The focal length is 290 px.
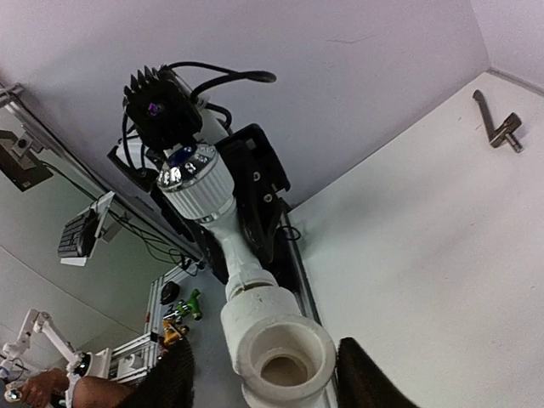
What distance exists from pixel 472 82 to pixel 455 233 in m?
0.478

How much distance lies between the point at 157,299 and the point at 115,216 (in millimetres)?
343

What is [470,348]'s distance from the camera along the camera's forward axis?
12.31 inches

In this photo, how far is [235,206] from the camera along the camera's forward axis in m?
0.169

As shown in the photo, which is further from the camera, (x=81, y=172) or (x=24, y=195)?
(x=24, y=195)

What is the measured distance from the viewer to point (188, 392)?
0.085 meters

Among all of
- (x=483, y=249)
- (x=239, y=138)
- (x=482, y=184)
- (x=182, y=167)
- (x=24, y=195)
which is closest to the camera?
(x=182, y=167)

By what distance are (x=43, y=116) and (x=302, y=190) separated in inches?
27.87

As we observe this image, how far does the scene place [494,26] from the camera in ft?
1.610

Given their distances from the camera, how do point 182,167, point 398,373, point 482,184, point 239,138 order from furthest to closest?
point 482,184
point 398,373
point 239,138
point 182,167

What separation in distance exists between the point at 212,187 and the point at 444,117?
70.1 cm

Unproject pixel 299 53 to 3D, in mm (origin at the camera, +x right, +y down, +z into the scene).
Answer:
(74, -331, 580)

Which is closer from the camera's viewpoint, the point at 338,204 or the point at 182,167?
the point at 182,167

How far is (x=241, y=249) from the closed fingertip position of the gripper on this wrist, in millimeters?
76

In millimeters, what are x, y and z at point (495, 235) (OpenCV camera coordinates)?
(384, 51, 385)

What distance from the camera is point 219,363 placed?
585mm

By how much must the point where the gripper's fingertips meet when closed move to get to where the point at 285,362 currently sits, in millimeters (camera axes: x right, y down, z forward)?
(5, 7, 3)

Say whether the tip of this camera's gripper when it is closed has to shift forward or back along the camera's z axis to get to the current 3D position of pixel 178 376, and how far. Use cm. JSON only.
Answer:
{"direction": "back", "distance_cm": 1.9}

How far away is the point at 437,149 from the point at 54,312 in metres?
2.286

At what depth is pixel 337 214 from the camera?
2.202ft

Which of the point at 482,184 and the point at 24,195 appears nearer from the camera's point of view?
the point at 482,184

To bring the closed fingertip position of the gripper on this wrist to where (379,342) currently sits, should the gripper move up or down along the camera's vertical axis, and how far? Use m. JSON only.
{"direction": "down", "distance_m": 0.172}

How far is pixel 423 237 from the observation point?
0.484 metres

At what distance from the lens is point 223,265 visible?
16.8cm

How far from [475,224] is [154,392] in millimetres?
536

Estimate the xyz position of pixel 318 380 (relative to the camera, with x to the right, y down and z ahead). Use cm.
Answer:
(1.7, 5.8, 8.4)

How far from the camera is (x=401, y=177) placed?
60.9cm
